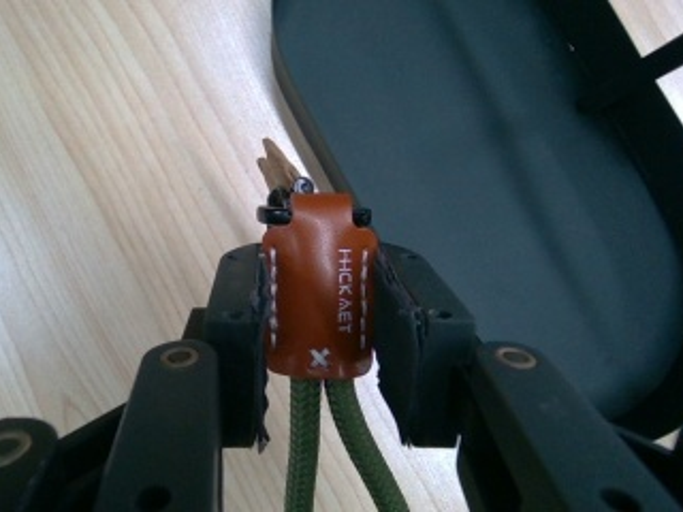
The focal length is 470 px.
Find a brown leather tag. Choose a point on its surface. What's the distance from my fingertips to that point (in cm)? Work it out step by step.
Where the fingertips would meet: pixel (315, 282), depth ≈ 11.2 cm
Brown leather tag: pixel (319, 250), depth ≈ 9.2 cm
Forward = object depth − fingertip depth = 9.2 − 11.2 = -2.0 cm
Right of the fingertips ≈ -0.1 cm
Down from the fingertips ≈ -0.8 cm
Distance = √(forward² + right² + down²) = √((-2.0)² + (-0.1)² + (-0.8)²) = 2.2 cm
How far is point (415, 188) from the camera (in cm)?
23.9
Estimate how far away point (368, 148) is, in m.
0.240
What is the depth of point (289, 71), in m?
0.225
